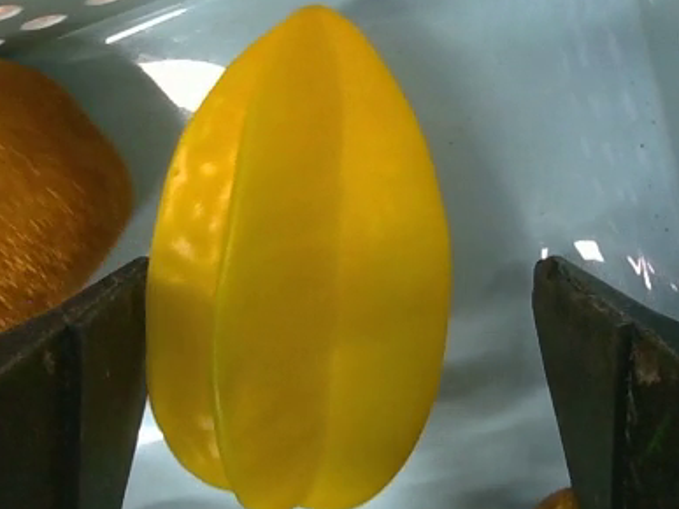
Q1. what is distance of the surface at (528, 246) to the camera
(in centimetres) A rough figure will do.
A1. 16 cm

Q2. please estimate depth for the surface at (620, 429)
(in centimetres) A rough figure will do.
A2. 10 cm

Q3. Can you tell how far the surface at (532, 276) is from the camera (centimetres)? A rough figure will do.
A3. 16 cm

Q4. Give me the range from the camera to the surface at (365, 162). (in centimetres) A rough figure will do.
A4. 12 cm

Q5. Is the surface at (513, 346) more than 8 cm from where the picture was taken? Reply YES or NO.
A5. YES

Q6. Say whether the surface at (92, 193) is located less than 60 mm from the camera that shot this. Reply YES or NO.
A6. NO

